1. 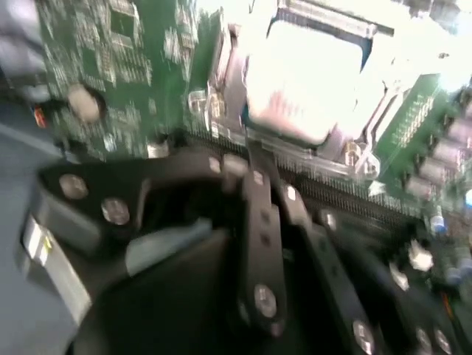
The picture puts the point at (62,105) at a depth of 179 mm.
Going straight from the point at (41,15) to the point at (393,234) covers 226 mm.
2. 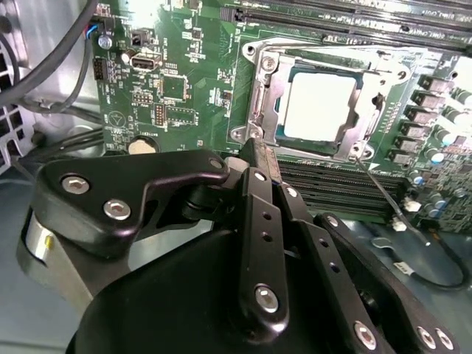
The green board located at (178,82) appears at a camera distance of 189 mm.
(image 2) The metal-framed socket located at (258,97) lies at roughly 187 mm from the camera.
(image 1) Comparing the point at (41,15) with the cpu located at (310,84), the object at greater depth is the point at (41,15).
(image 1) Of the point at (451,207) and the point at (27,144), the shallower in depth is the point at (451,207).
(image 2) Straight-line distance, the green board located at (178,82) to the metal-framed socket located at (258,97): 53 mm.
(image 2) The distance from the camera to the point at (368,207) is 234 mm.
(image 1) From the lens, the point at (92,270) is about 68 mm away.
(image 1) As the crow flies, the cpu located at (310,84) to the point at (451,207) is 96 mm.
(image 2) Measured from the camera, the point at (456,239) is 243 mm away.
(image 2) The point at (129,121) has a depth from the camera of 206 mm.
